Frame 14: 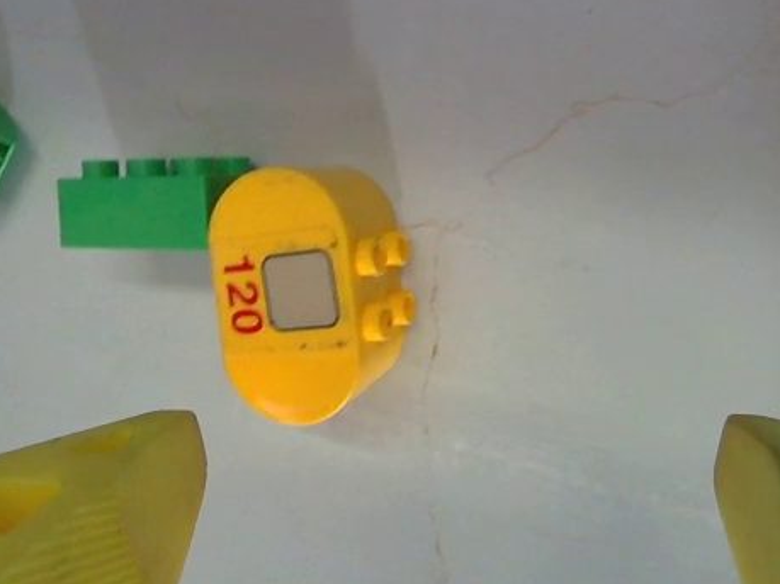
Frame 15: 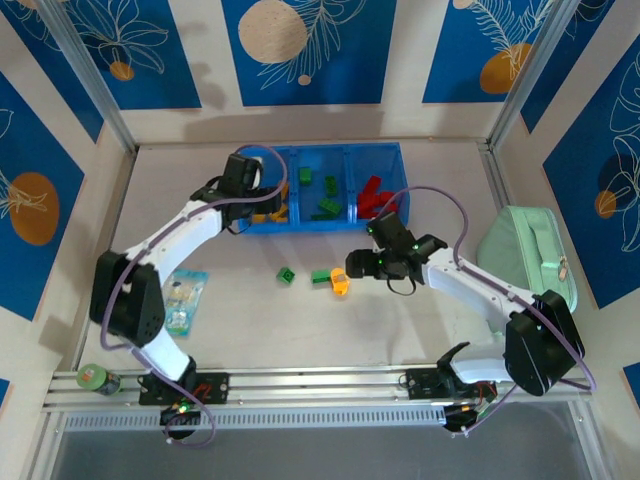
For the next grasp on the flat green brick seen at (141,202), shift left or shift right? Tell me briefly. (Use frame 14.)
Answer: Hmm, left.
